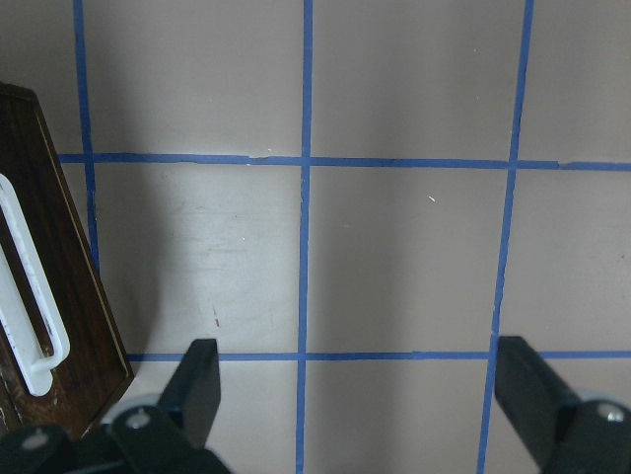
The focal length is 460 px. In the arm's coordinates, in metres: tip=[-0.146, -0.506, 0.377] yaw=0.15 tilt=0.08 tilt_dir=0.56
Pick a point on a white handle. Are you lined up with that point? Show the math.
White handle: pixel (35, 367)
Where the gripper would land: (317, 212)
Error right in the image ≈ -0.233 m
Error up in the image ≈ -0.097 m
Image right, in the arm's axes = (cos(yaw), sin(yaw)) = (cos(0.15), sin(0.15)) = (0.989, 0.149)
Image up, in the arm's axes = (-sin(yaw), cos(yaw)) = (-0.149, 0.989)
Move = error right · image right + error up · image up = -0.233 · (0.989, 0.149) + (-0.097) · (-0.149, 0.989) = (-0.216, -0.131) m
Goal = tip + move = (-0.146, -0.506) + (-0.216, -0.131) = (-0.362, -0.637) m
Distance to move = √((-0.216)² + (-0.131)²) = 0.253 m
Lined up (within 0.02 m)? 0.253 ≥ 0.02, so no
